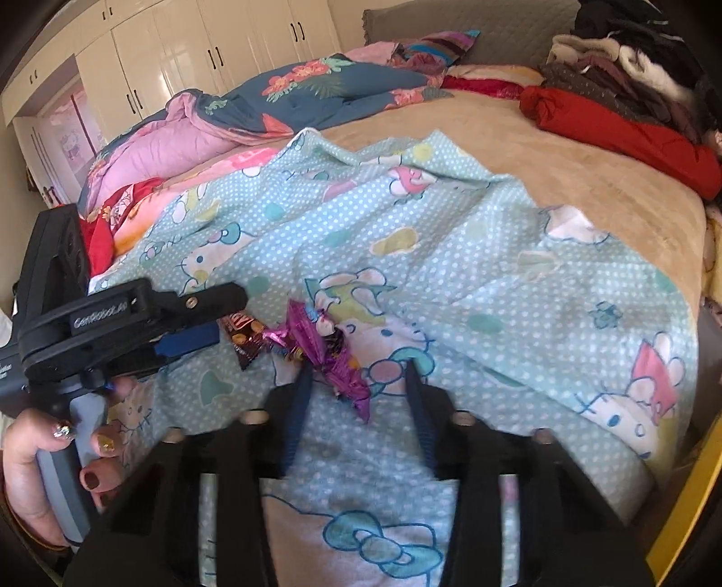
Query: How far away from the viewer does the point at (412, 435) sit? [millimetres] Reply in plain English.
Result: The point at (412, 435) sits 114 millimetres from the camera.
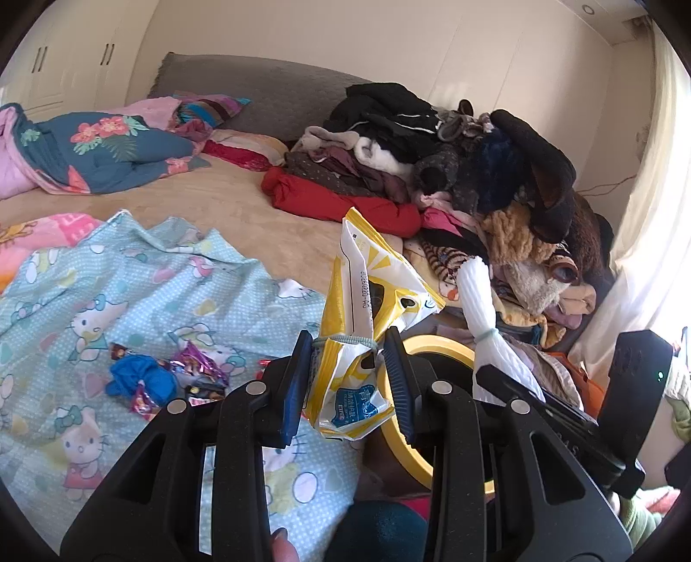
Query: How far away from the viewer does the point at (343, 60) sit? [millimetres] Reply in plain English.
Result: The point at (343, 60) sits 1274 millimetres from the camera.
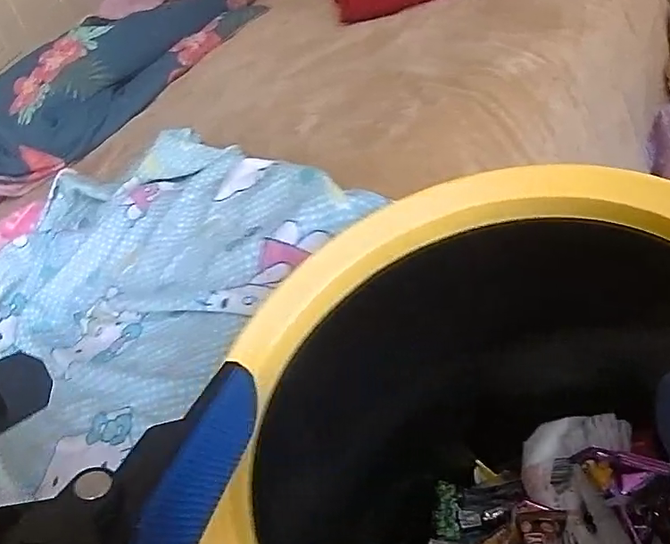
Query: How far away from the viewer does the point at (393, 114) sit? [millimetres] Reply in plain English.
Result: The point at (393, 114) sits 463 millimetres from the camera.
